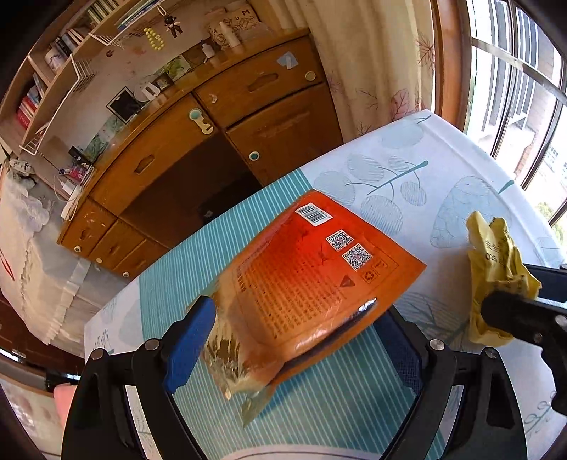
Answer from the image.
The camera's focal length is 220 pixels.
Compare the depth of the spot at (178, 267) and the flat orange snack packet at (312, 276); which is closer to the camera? The flat orange snack packet at (312, 276).
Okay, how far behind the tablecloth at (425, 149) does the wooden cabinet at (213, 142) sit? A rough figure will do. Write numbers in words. Thirty-nine centimetres.
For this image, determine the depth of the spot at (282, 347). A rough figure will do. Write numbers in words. Nine centimetres.
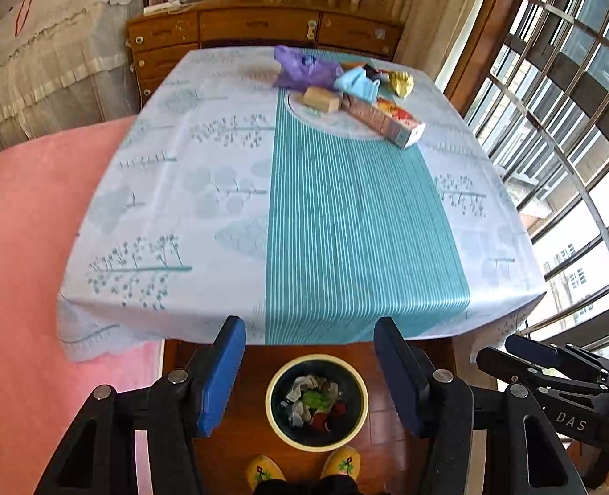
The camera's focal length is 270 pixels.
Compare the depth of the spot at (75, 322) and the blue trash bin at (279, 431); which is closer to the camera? The spot at (75, 322).
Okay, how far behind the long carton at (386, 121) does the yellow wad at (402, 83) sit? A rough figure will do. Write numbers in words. Nine centimetres.
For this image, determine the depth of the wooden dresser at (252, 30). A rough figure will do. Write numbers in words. Eighty-three centimetres.
